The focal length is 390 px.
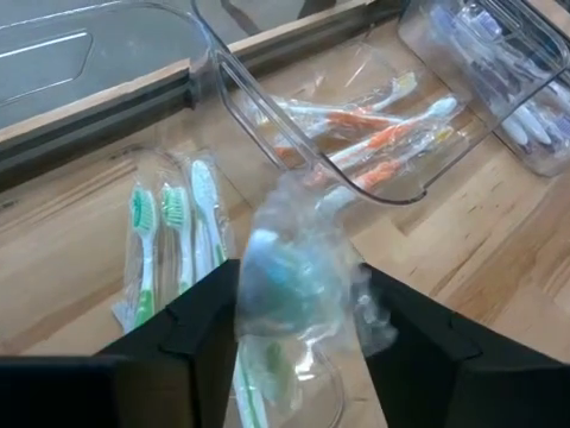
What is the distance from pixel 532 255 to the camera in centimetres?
34.7

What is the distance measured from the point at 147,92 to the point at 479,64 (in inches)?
13.01

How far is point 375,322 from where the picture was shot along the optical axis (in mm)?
85

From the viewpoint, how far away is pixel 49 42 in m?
0.28

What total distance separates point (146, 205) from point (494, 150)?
33.9 cm

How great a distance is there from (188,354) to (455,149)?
0.38 metres

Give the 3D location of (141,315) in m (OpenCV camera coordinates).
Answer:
(-0.080, 0.056, 0.208)

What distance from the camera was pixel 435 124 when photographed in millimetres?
350

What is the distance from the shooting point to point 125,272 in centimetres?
22.4

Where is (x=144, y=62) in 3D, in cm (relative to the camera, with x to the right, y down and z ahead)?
(-11.1, -11.9, 29.5)

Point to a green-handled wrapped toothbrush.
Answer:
[286, 285]

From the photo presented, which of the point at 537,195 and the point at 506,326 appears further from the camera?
the point at 537,195

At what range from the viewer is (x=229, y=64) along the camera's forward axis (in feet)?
0.64

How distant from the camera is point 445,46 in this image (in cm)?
41.0

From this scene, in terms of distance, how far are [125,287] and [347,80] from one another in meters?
0.27

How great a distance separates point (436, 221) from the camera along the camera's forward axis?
1.078ft

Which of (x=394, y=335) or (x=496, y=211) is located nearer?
(x=394, y=335)

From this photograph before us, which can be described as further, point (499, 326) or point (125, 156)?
point (499, 326)
